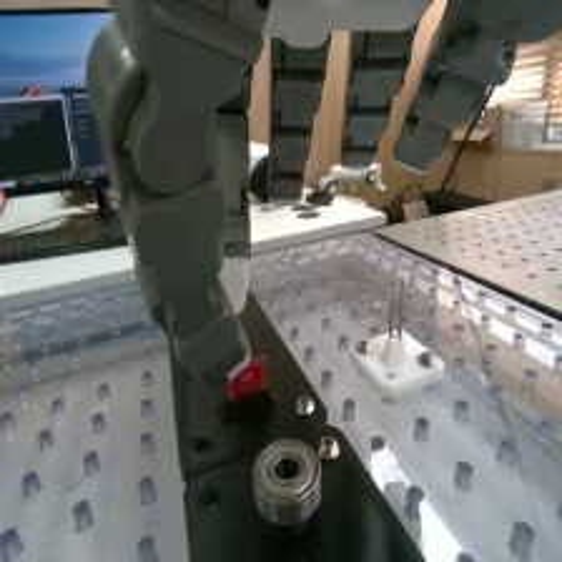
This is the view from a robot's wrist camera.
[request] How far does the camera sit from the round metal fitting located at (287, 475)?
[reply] ~120 mm
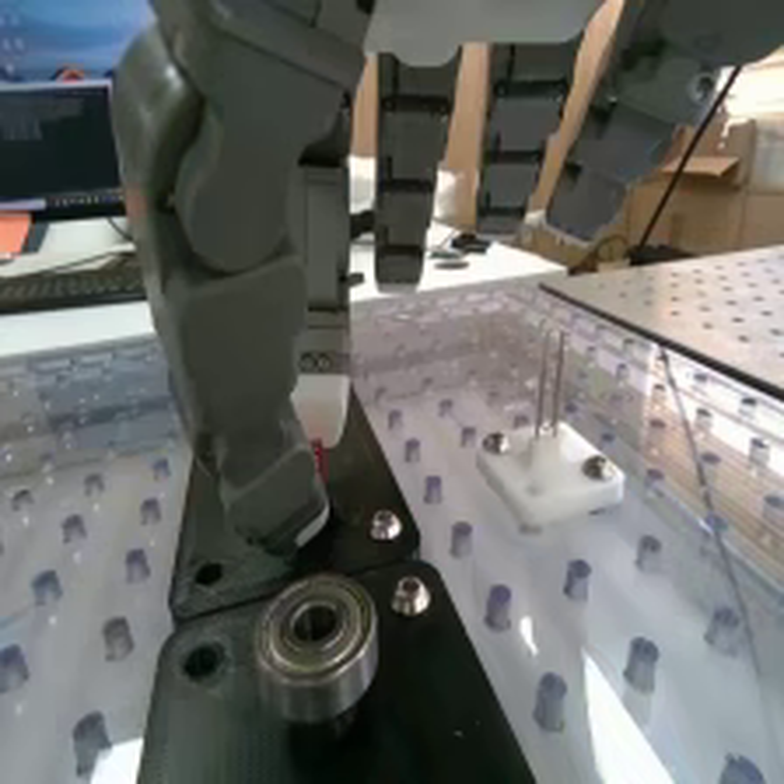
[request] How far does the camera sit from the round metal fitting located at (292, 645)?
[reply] ~87 mm
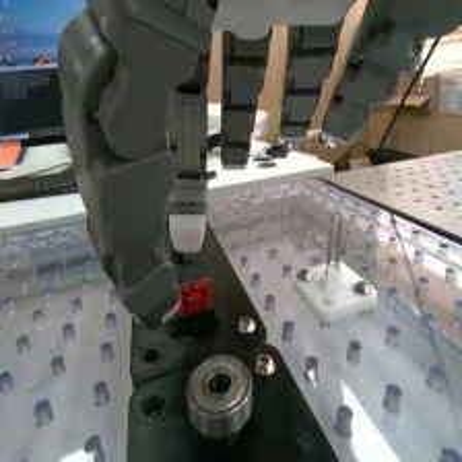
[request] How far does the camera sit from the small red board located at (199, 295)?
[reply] ~145 mm
